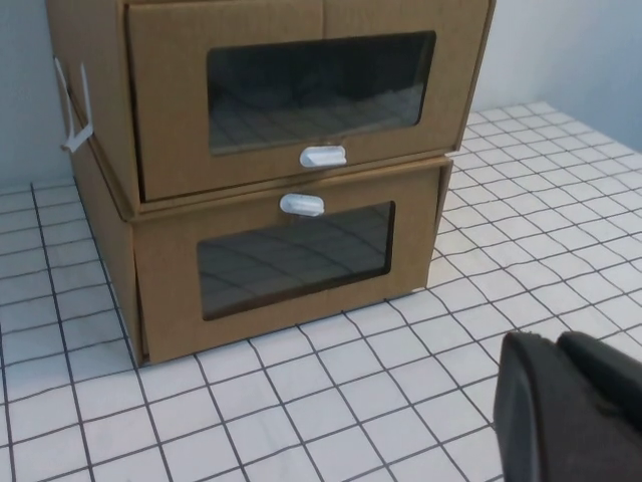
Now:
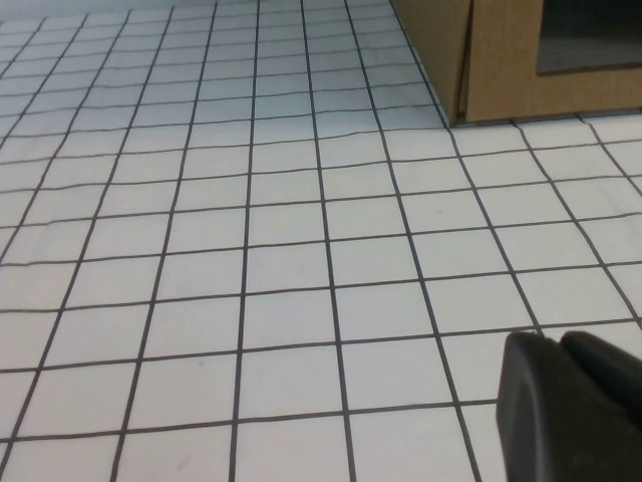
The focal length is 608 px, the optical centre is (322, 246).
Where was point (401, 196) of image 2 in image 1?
[93, 467]
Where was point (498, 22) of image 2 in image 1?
[163, 293]
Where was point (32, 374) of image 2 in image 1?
out of view
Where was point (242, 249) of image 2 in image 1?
out of view
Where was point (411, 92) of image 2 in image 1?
[102, 324]
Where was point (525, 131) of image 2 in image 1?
[203, 363]
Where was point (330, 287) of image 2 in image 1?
out of view
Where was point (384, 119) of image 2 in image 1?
[76, 367]
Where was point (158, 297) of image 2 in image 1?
out of view
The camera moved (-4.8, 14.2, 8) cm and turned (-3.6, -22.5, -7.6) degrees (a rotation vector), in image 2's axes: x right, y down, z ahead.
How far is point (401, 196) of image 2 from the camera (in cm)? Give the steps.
In image 1: (93, 467)
Lens distortion: small
Corrected for the turn = (93, 467) rotated by (3.6, 22.5, 7.6) degrees = (321, 396)
Shift in y = 396 − 196 = 200 px
Pixels from centre = 396 − 246 = 150 px
Depth = (focal length × move down − pixels from centre × move ahead) ÷ shift = (608 × 14.2 − 150 × 8) ÷ 200 = (8633.6 − 1200) ÷ 200 = 7433.6 ÷ 200 = 37.2 cm
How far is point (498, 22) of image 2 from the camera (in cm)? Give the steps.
In image 1: (163, 293)
Lens distortion: small
Corrected for the turn = (163, 293) rotated by (3.6, 22.5, 7.6) degrees = (403, 249)
Shift in y = 249 − 22 = 227 px
Pixels from centre = 249 − 246 = 3 px
Depth = (focal length × move down − pixels from centre × move ahead) ÷ shift = (608 × 14.2 − 3 × 8) ÷ 227 = (8633.6 − 24) ÷ 227 = 8609.6 ÷ 227 = 37.9 cm
